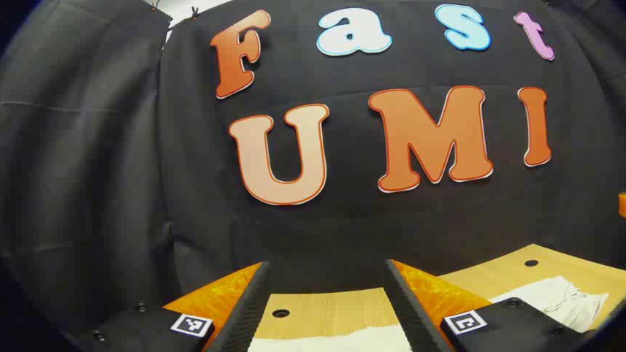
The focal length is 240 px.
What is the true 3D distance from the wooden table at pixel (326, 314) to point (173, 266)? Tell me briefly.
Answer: ~22.0 in
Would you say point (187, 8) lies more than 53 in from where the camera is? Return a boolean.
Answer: False
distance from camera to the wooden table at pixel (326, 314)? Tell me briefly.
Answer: 23.7 in, roughly.
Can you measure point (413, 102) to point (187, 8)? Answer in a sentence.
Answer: I get 41.5 in.
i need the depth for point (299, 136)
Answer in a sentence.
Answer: The camera is 25.5 in from point (299, 136).
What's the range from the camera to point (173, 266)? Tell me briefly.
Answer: Looks like 26.9 in.
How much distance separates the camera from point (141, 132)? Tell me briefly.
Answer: Depth: 24.4 in.
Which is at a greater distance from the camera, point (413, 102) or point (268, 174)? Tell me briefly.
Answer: Point (268, 174), by depth.
